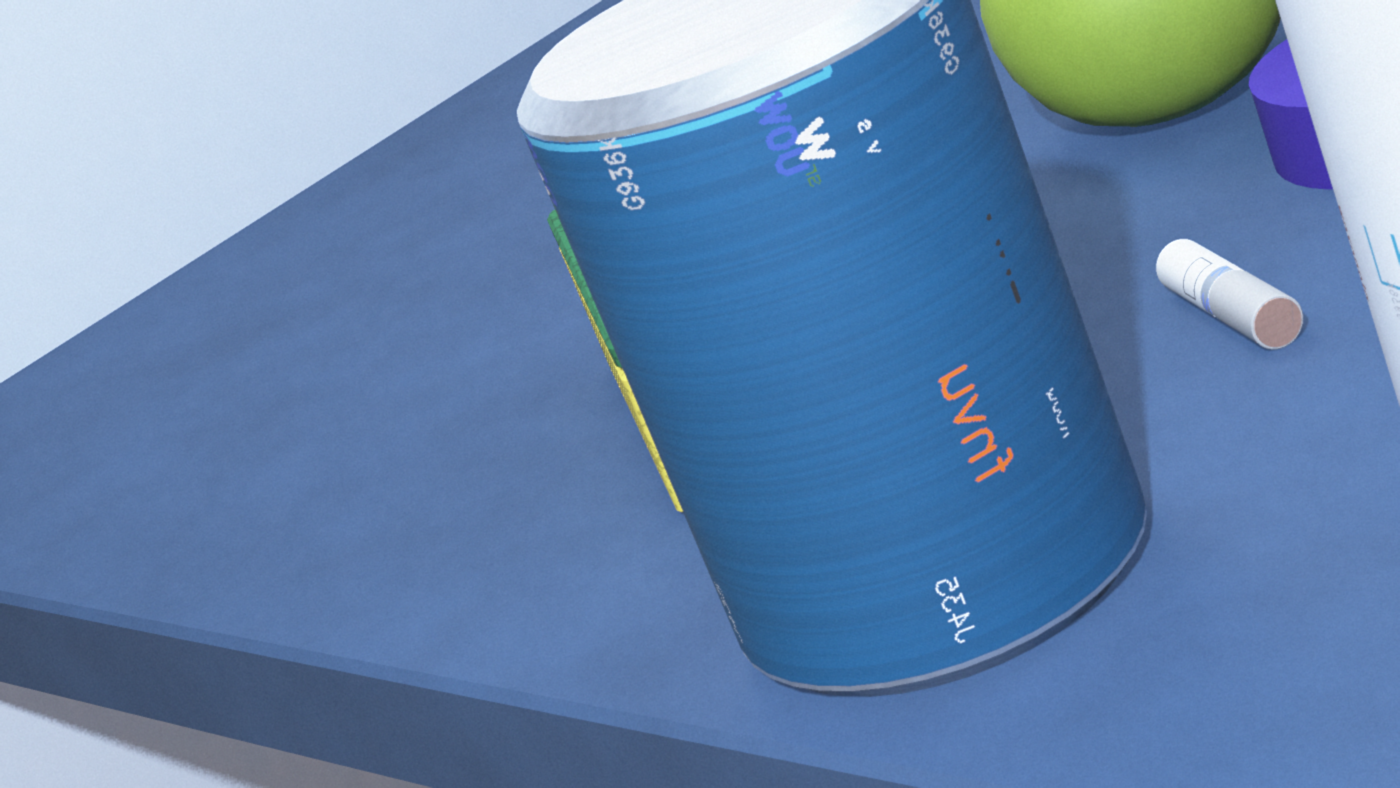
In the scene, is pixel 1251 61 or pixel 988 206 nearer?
pixel 988 206

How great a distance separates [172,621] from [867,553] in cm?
21.2

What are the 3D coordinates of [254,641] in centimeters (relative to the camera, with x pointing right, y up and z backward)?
(-9.2, -5.1, -56.9)

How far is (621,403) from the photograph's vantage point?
2.003 ft

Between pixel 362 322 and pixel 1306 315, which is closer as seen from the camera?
pixel 1306 315

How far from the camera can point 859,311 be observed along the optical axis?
0.420 metres

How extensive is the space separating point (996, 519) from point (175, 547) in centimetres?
25.8

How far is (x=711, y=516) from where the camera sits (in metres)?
0.449

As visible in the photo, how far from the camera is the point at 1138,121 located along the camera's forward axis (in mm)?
630

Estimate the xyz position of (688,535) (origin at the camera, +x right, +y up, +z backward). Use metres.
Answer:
(-0.002, -0.027, -0.536)

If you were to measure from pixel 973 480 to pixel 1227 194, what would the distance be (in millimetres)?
181

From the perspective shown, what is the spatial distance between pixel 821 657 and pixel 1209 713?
0.221 feet

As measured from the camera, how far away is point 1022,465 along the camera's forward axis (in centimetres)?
43.6

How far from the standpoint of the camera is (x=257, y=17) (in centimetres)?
85.7

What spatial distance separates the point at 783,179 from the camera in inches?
16.18

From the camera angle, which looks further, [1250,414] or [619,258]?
[1250,414]

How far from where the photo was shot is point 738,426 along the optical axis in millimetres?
432
